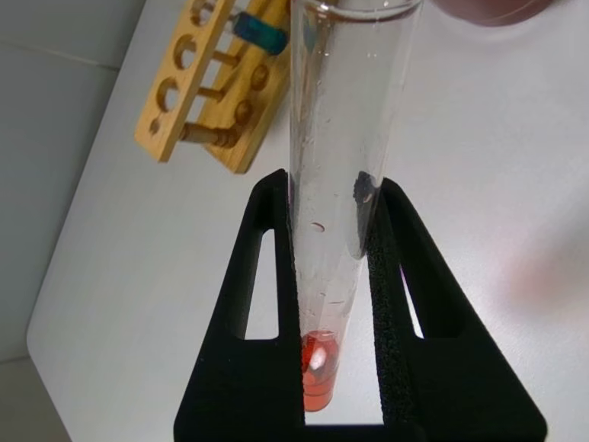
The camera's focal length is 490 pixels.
What's the depth of the spot at pixel (147, 225) in this frame? Roughly is fine. Don't use digits.
Answer:
forty-eight centimetres
So is the spot at pixel (43, 248) further from the camera than 30 centimetres, would you say?
Answer:
yes
How far off is the spot at pixel (152, 71) from whoever took this picture? Roughly is fine. Don't use digits.
Answer:
forty-eight centimetres
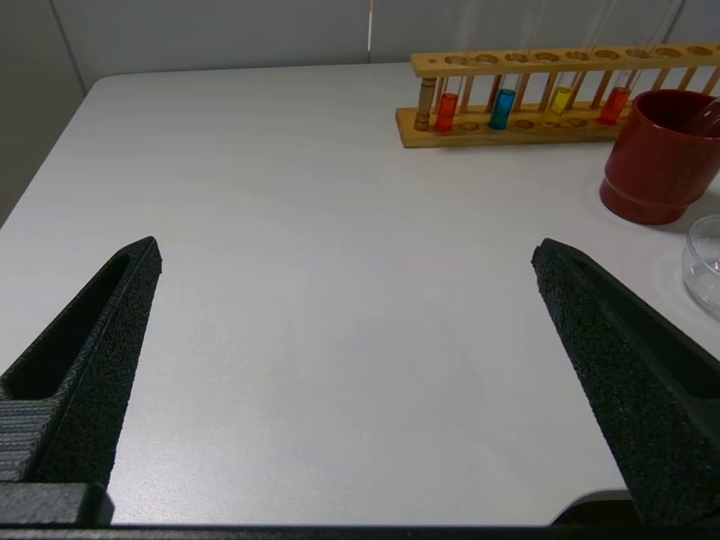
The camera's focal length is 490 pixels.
What's the depth of the spot at pixel (321, 246) in this frame? Roughly is fine. Don't use digits.
Answer:
forty-one centimetres
So is the spot at pixel (565, 370) further from the camera than 20 centimetres, would you say?
Answer:
yes
How far off is the spot at pixel (460, 250) from whoever took this picture? Roughly is fine. Don't use digits.
Answer:
forty-one centimetres
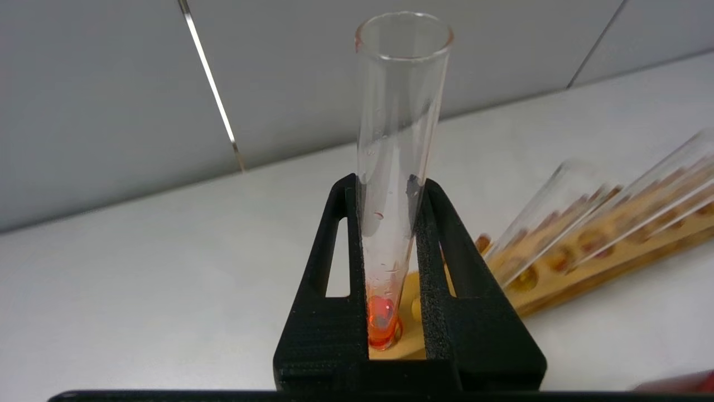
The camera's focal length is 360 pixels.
What's the depth of the spot at pixel (150, 241) in this frame? Roughly is fine. Don't use digits.
Answer:
thirty-three centimetres
So is the spot at pixel (245, 164) further from the camera than 60 centimetres, would you say?
Answer:
no
How far off is the spot at pixel (245, 76) from whoever took this picture? Roughly is fine. Don't use digits.
Answer:
thirty centimetres
